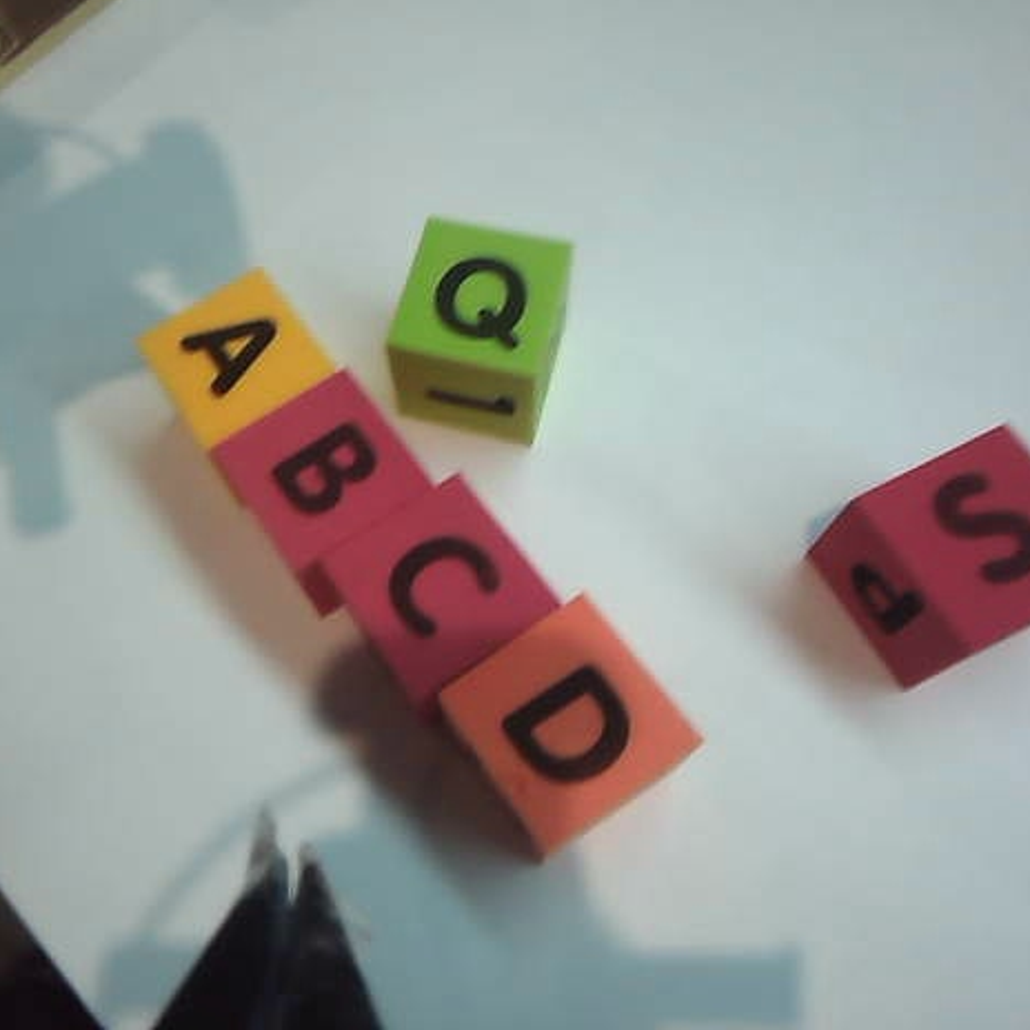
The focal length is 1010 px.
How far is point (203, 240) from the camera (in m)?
0.401
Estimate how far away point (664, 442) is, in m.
0.347
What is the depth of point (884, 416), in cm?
34.1
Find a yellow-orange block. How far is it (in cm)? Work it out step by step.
Position in the image: (229, 358)
Edge pixels: (171, 395), (295, 317)
Size in the image = √((295 - 171)² + (395 - 317)²) = 146 px
True size ≈ 4.7 cm
Depth = focal length · true size / size in the image = 1010 · 4.7 / 146 = 32.5 cm
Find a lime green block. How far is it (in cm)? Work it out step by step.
Position in the image: (471, 347)
Edge pixels: (453, 425), (499, 231)
Size in the image = √((499 - 453)² + (425 - 231)²) = 199 px
True size ≈ 6.7 cm
Depth = focal length · true size / size in the image = 1010 · 6.7 / 199 = 34.0 cm
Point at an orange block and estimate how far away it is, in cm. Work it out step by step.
Position in the image: (571, 729)
Edge pixels: (513, 642), (625, 802)
Size in the image = √((625 - 513)² + (802 - 642)²) = 195 px
True size ≈ 4.9 cm
Depth = focal length · true size / size in the image = 1010 · 4.9 / 195 = 25.4 cm
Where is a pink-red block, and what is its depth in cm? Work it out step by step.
Position in the image: (955, 553)
Edge pixels: (910, 471), (998, 639)
Size in the image = √((998 - 910)² + (639 - 471)²) = 190 px
True size ≈ 4.9 cm
Depth = focal length · true size / size in the image = 1010 · 4.9 / 190 = 26.0 cm
